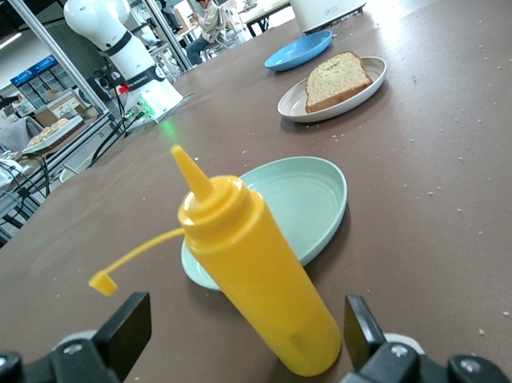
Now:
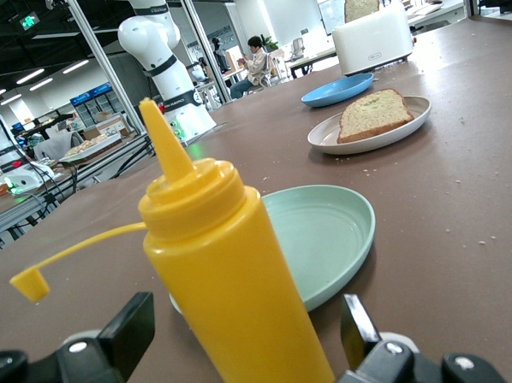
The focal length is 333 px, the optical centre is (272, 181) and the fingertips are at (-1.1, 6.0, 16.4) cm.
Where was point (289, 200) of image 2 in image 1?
[272, 173]
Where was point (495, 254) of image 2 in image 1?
[440, 201]
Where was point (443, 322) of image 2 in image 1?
[404, 259]
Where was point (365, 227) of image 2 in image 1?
[339, 191]
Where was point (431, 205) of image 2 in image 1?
[391, 164]
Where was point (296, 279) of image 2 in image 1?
[289, 243]
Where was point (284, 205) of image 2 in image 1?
[268, 178]
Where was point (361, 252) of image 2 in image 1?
[339, 214]
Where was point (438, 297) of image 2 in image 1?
[399, 241]
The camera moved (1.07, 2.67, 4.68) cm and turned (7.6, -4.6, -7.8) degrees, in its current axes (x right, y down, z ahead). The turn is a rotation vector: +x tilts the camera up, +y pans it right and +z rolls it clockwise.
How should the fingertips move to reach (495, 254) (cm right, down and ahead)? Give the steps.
Match in image 1: (440, 201)
Lens distortion: small
With the camera's turn undone = (440, 201) rotated by (-7.6, 4.6, 7.8) degrees = (471, 274)
Parallax in x = 471 - 495 = -24 px
Pixels from centre = 471 - 272 = 199 px
Depth = (focal length × move right - pixels from centre × move ahead) / parallax = (333 × 1.07 - 199 × 4.68) / (-24) = (356.31 - 931.32) / (-24) = -575.01 / (-24) = 24.0 cm
Right of the camera ≈ 16.3 cm
Down from the camera ≈ 5.3 cm
Offset = (right, down, depth) - fingertips = (16.3, 5.3, 24.0) - (-1.1, 6.0, 16.4) = (17.4, -0.7, 7.6) cm
Between the fingers? no
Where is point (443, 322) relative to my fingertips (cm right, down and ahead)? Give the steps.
Match in image 1: (404, 259)
Lens distortion: small, but the shift is too small to rely on once the turn is undone
Estimated depth ≈ 20.0 cm
Right of the camera ≈ 10.4 cm
Down from the camera ≈ 8.6 cm
Offset = (right, down, depth) - fingertips = (10.4, 8.6, 20.0) - (-1.1, 6.0, 16.4) = (11.5, 2.6, 3.6) cm
Between the fingers? no
